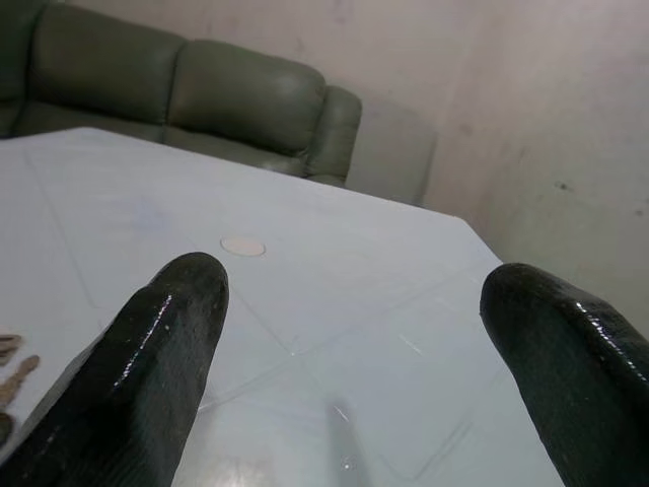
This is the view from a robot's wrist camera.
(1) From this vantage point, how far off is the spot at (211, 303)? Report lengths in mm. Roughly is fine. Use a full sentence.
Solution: The photo places the spot at (211, 303) at a depth of 89 millimeters.
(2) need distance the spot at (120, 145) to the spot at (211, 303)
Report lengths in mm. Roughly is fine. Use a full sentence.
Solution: A string stretched from the spot at (120, 145) to the spot at (211, 303) would measure 883 millimeters.
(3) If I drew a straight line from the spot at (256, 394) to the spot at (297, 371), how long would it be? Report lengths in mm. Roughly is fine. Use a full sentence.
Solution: Measured point to point, the spot at (256, 394) and the spot at (297, 371) are 39 millimeters apart.
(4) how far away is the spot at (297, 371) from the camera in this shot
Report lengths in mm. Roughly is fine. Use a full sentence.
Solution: In camera coordinates, the spot at (297, 371) has a depth of 290 millimeters.
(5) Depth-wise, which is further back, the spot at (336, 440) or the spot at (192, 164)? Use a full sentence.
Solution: Out of the spot at (336, 440) and the spot at (192, 164), the one further from the camera is the spot at (192, 164).
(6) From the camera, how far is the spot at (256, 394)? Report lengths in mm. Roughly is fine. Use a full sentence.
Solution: The spot at (256, 394) is at a depth of 259 millimeters.
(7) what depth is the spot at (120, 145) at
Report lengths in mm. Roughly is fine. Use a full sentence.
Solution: Along the camera's viewing axis, the spot at (120, 145) is 840 millimeters out.
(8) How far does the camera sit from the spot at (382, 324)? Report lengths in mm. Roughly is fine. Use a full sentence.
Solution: The spot at (382, 324) lies at roughly 382 millimeters from the camera.
